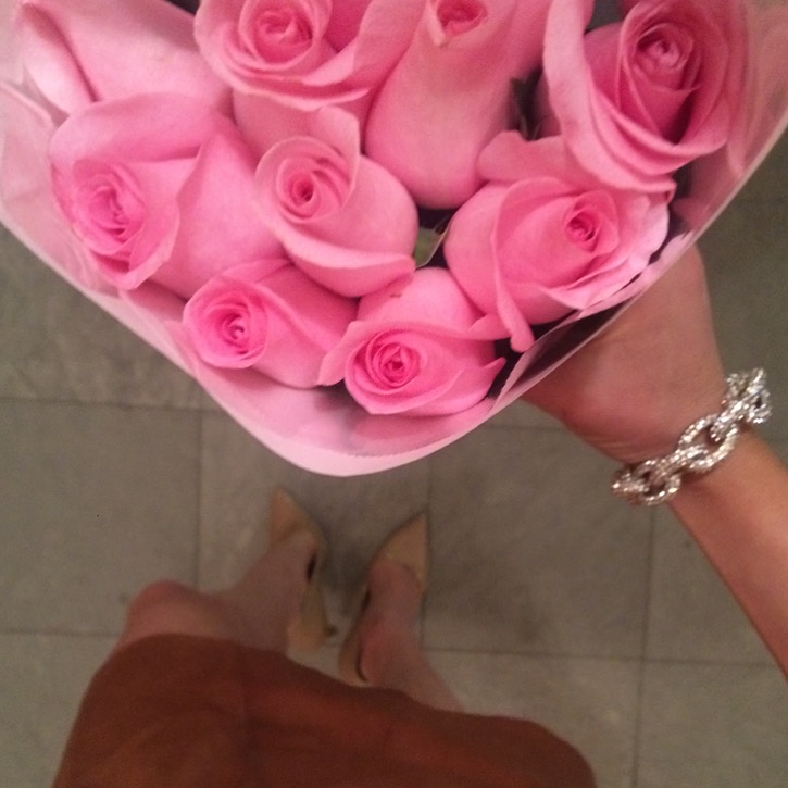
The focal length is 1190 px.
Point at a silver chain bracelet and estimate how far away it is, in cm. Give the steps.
Pixel: (698, 443)
Edge pixels: (628, 501), (765, 388)
Apparent span = √((765 - 628)² + (501 - 388)²) = 178 px
Real span ≈ 6.3 cm
Distance = focal length · real span / apparent span = 1190 · 6.3 / 178 = 42.1 cm
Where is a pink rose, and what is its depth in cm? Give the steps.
Pixel: (158, 191)
Edge pixels: (60, 128), (275, 254)
Apparent span = √((275 - 60)² + (254 - 128)²) = 249 px
Real span ≈ 7.3 cm
Distance = focal length · real span / apparent span = 1190 · 7.3 / 249 = 34.9 cm
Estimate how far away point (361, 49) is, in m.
0.33
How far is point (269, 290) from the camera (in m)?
0.34
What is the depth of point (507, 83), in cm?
34.0
